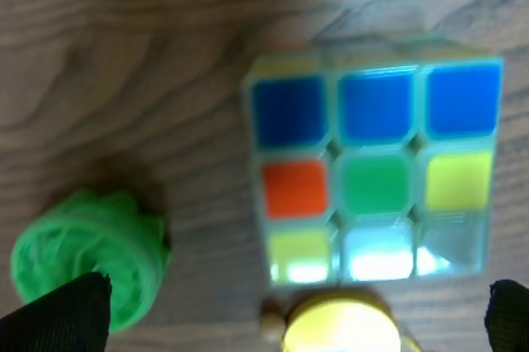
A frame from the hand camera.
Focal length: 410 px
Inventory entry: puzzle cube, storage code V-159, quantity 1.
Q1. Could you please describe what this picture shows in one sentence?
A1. A puzzle cube with coloured squares, a round green object and a partly visible yellow item sit on a dark wood-grain surface, with black gripper tips at the lower edges.

Q2. How far is the multicoloured plastic puzzle cube located at (374, 172) from my fingertips in cm? Leave out the unit.
A2. 3.3

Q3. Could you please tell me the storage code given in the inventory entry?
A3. V-159

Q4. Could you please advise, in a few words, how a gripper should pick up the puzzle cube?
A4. Grip opposite sides gently, without twisting layers.

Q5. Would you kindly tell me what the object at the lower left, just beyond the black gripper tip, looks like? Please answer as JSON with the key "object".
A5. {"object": "round green object with a ridged edge"}

